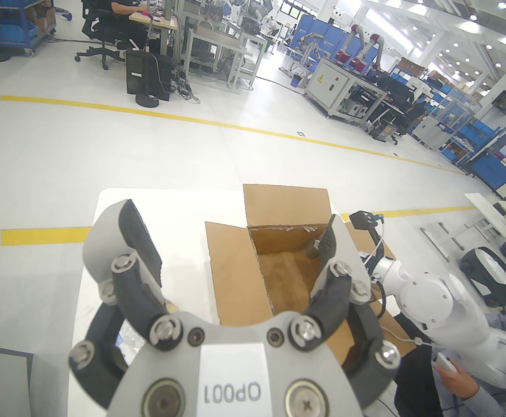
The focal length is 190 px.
Question: How far does the camera sit from the box seen at (255, 286), in cm? Roughly is fine. Don't use digits.
Answer: thirty-eight centimetres

Question: Could you tell me the width of the computer tower seen at (148, 71), in cm? Roughly is fine. Don't use digits.
Answer: forty-seven centimetres

Question: Q: distance between the computer tower seen at (148, 71) and the box seen at (255, 286), in cm? Roughly is fine. Don't use digits.
Answer: two hundred fifty-five centimetres

